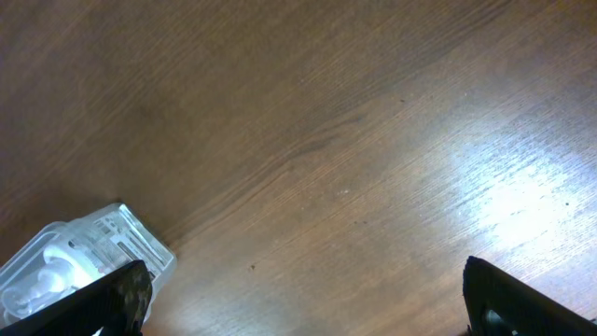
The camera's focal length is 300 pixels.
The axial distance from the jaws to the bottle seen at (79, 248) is 16 cm.
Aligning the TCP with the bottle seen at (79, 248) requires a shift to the left.
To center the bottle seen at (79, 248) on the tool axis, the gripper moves 21 cm to the left and 12 cm down.
